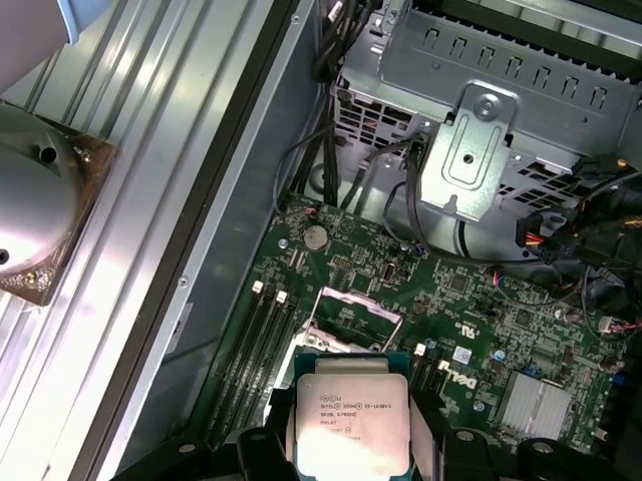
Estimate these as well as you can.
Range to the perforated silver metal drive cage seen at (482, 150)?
The depth is 0.251 metres.

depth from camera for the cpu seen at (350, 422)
0.142 metres, roughly.

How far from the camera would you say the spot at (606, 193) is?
The depth is 0.251 metres.

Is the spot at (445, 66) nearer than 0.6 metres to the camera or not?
yes

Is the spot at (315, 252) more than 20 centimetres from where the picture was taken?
yes

